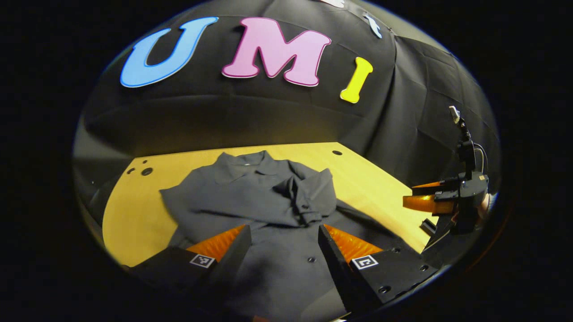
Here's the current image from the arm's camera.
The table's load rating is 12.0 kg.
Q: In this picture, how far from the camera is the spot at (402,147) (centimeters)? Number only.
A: 61.0
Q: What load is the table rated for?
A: The table is rated for 12.0 kg.
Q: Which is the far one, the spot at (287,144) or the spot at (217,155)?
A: spot at (287,144)
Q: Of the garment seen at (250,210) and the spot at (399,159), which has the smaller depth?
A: garment seen at (250,210)
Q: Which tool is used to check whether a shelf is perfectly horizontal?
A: A spirit level
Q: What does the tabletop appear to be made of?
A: It appears to be made of light-coloured wood.
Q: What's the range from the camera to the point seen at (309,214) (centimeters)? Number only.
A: 25.0
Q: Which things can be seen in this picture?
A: Dark shirt, table, colourful letters, black backdrop, gripper fingers, another gripper
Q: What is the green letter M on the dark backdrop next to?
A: The letter M is pink rather than green, and it sits between a blue U and a yellow I.
